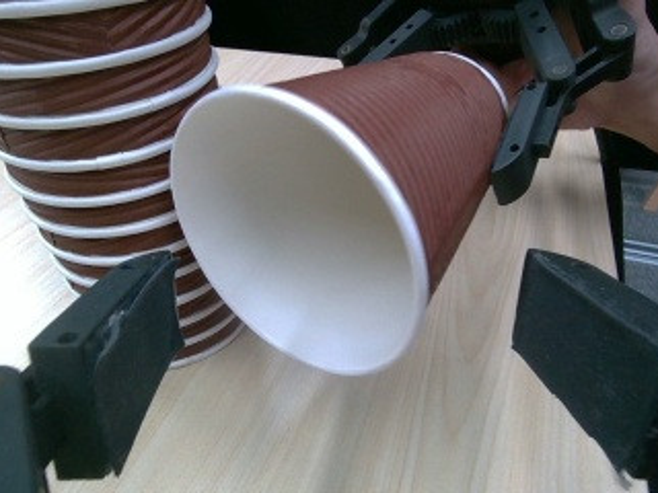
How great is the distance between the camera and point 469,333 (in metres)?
0.233

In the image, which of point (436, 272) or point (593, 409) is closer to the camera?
point (593, 409)

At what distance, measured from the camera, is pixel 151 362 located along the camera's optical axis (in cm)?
8.4

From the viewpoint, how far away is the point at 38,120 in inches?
5.04

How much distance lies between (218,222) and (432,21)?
0.144 metres

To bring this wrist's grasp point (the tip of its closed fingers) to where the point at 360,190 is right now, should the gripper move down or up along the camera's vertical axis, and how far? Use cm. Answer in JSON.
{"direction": "up", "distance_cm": 2.1}

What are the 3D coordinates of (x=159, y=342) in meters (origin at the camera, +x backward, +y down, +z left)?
(-0.089, 0.019, 0.035)

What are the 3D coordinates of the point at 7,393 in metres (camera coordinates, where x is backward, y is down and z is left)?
(-0.059, 0.020, 0.045)

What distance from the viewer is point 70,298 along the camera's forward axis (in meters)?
0.250

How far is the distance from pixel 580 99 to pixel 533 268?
8.26 inches

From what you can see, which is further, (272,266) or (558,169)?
(558,169)

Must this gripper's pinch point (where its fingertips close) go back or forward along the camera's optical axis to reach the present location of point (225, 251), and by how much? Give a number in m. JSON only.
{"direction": "forward", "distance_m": 0.029}

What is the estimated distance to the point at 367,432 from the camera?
0.631ft

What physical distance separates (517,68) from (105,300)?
19.2 cm

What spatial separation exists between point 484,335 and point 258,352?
0.115 meters

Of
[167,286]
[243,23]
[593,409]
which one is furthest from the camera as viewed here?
[243,23]

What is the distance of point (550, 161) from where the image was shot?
0.368m

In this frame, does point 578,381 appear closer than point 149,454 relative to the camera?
Yes

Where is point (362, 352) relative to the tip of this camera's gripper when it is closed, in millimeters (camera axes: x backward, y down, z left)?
(-9, 21, -6)

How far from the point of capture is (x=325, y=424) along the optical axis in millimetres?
195

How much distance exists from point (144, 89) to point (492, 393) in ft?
0.622

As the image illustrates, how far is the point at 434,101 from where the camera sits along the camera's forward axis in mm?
127

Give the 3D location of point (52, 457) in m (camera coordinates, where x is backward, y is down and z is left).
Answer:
(-0.065, 0.032, 0.042)

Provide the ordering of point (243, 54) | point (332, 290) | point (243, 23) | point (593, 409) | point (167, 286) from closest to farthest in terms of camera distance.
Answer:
point (593, 409)
point (167, 286)
point (332, 290)
point (243, 54)
point (243, 23)

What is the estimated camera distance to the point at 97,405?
0.065 metres

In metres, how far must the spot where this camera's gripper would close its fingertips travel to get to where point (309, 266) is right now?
0.022

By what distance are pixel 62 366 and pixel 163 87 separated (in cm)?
10.4
